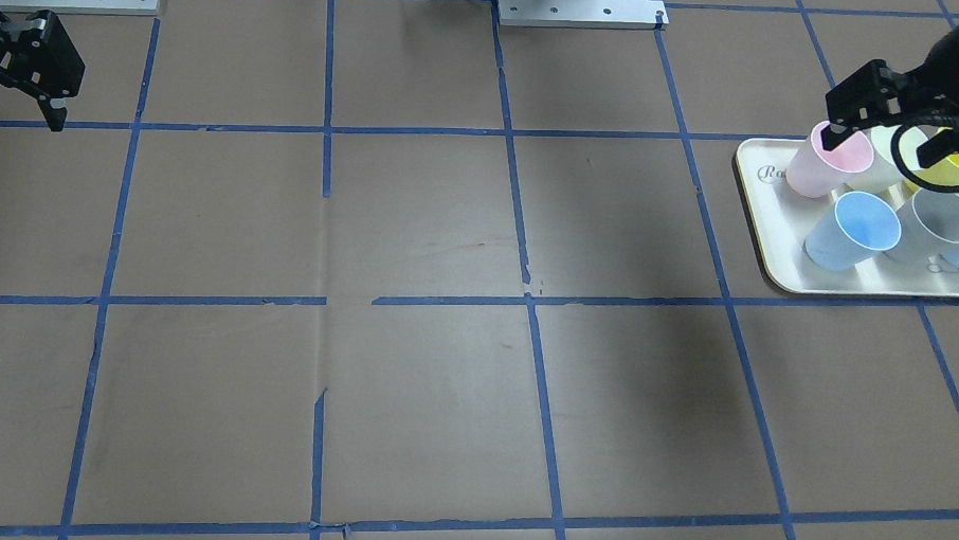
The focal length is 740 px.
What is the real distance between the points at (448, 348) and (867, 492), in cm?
45.9
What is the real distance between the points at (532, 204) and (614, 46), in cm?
30.1
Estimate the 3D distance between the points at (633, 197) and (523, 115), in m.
0.178
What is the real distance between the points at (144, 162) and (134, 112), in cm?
8.0
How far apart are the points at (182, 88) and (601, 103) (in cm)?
57.2
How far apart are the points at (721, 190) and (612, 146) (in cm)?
14.7
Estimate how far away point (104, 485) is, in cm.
74.2
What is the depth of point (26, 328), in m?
0.823
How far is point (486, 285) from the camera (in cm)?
87.0
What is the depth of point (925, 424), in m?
0.817
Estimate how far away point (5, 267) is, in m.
0.859
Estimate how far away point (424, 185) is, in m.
0.935
